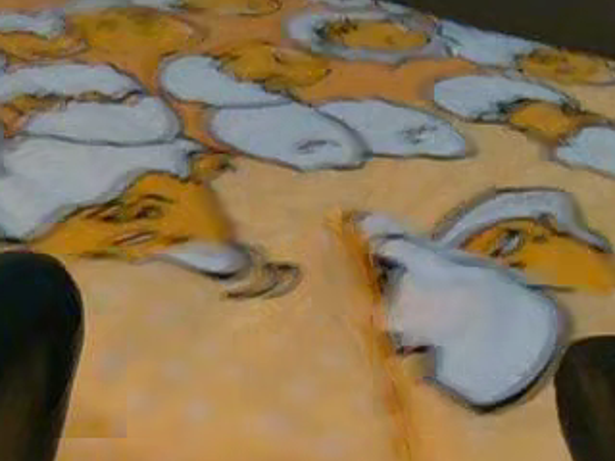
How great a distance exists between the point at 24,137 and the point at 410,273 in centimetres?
32.9

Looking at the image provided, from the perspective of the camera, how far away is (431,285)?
1.182ft

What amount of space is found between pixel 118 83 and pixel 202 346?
416 mm

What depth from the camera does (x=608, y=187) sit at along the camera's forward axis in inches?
22.40

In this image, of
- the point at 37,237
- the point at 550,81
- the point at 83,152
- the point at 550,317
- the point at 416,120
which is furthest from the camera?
the point at 550,81

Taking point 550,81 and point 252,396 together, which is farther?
point 550,81

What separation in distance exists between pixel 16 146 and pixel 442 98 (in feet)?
1.212

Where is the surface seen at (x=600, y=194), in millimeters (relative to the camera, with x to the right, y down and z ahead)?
(201, -23, 557)

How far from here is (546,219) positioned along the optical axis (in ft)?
1.682

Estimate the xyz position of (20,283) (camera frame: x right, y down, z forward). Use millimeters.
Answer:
(-35, 6, 92)

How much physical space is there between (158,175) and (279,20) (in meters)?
0.428

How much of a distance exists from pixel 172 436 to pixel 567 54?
72.8 cm

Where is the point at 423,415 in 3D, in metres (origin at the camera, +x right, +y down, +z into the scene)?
(0.043, 0.069, 0.291)

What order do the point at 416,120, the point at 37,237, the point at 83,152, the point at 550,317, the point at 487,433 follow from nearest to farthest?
the point at 487,433, the point at 550,317, the point at 37,237, the point at 83,152, the point at 416,120

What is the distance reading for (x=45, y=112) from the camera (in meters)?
0.605

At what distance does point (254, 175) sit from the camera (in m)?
0.540

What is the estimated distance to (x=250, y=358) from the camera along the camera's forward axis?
321 mm

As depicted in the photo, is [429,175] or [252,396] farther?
[429,175]

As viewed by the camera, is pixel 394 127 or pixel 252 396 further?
pixel 394 127

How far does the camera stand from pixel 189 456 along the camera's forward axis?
28.3 cm

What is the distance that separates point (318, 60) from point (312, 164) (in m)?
0.251

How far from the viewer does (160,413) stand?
29.2 centimetres

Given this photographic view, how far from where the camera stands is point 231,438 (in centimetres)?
28.7
